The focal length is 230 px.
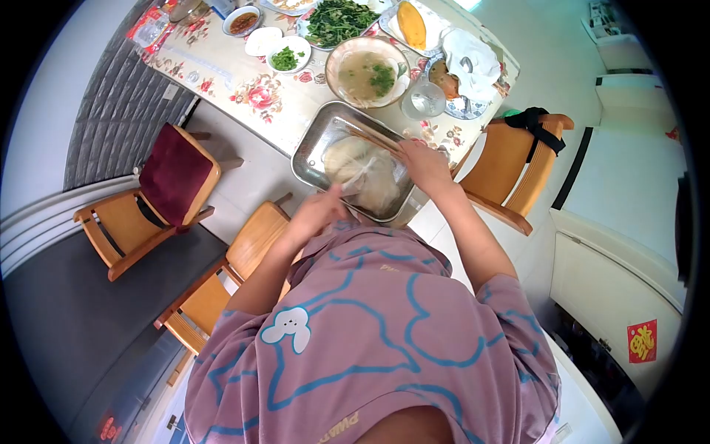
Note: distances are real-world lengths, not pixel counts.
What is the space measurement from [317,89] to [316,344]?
555 millimetres

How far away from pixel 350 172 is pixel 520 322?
40.0 cm

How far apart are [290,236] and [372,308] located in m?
0.180

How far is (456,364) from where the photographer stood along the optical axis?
16.1 cm

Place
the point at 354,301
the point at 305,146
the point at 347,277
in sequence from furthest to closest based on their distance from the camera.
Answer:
the point at 305,146, the point at 347,277, the point at 354,301

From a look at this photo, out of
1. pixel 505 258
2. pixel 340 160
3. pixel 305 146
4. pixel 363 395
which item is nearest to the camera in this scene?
pixel 363 395

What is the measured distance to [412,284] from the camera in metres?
0.260

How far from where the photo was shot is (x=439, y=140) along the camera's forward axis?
52.7 centimetres

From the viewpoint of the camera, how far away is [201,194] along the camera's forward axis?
858mm

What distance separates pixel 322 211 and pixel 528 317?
360 mm

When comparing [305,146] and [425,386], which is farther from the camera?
[305,146]

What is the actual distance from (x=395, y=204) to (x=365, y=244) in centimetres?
25.9

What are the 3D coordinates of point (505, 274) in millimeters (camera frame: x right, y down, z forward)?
(256, 72, 293)

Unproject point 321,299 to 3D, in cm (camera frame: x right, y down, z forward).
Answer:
(-2.7, 8.0, 25.2)

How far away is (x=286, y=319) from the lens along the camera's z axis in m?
0.242

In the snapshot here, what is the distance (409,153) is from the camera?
0.394m

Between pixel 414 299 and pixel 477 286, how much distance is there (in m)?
0.188

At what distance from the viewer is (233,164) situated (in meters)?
1.220

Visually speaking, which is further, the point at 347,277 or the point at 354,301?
the point at 347,277

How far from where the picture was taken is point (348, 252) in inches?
13.39

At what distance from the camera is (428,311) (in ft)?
0.743

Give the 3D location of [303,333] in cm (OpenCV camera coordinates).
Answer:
(-4.5, 11.2, 22.3)

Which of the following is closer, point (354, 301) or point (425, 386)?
point (425, 386)
